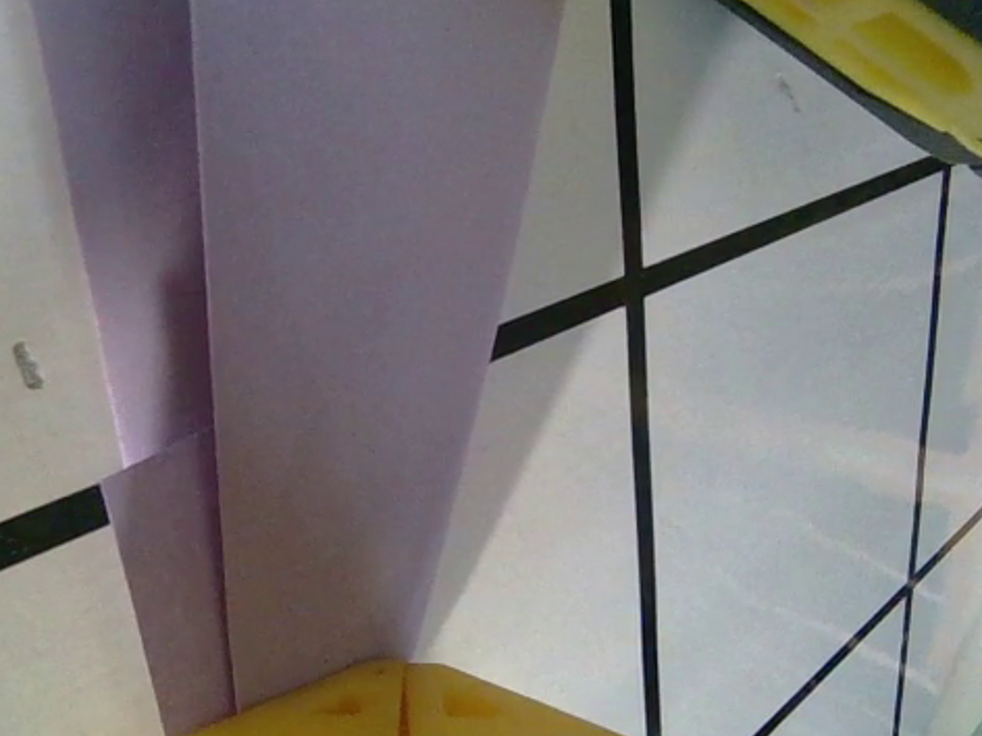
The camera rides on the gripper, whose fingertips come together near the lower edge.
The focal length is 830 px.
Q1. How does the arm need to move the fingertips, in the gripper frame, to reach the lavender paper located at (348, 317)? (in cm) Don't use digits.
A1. left one centimetre; up four centimetres; forward zero centimetres

